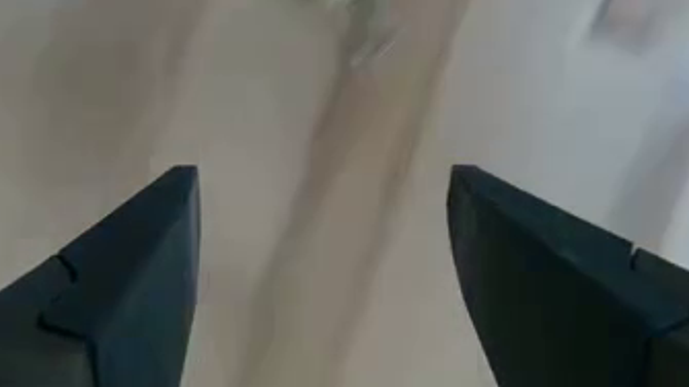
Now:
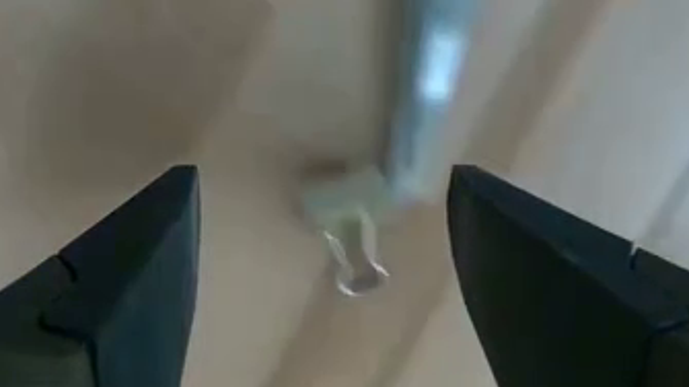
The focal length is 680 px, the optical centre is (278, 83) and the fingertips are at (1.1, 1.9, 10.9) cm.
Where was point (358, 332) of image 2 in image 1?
[376, 98]
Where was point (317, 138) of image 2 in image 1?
out of view
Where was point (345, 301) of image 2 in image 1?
[361, 71]
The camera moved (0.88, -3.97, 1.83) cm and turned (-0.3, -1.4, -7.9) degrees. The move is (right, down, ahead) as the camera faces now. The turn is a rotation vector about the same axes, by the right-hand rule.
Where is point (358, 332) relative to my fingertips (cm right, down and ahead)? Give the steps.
In image 1: (376, 98)
Lens distortion: small
Corrected for the turn = (376, 98) rotated by (0.3, 1.4, 7.9) degrees = (390, 109)
Disparity in y = 109 - 332 = -223 px
Pixels from centre = 109 - 83 = 26 px
Depth = (focal length × move down - pixels from centre × move ahead) / disparity = (680 × (-3.97) - 26 × 1.83) / (-223) = (-2699.6 - 47.58) / (-223) = -2747.18 / (-223) = 12.3 cm
Right of the camera = (x - centre x) × depth / focal length = (358 - 278) × 12.3 / 680 = 1.4 cm
Down from the camera = (y - centre y) × depth / focal length = (332 - 83) × 12.3 / 680 = 4.5 cm
Offset = (right, down, depth) - fingertips = (1.4, 4.5, 12.3) - (1.1, 1.9, 10.9) = (0.3, 2.6, 1.4) cm
Would closing now pinch that exact spot? no
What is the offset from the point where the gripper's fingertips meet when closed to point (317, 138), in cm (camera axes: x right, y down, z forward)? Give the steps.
In image 1: out of view, so can't triangulate
Estimated depth ≈ 11.3 cm
Right of the camera = (x - centre x) × depth / focal length = (317 - 278) × 11.3 / 680 = 0.6 cm
Down from the camera = (y - centre y) × depth / focal length = (138 - 83) × 11.3 / 680 = 0.9 cm
Offset = (right, down, depth) - fingertips = (0.6, 0.9, 11.3) - (1.1, 1.9, 10.9) = (-0.5, -1.0, 0.4) cm
Would closing now pinch that exact spot? maybe
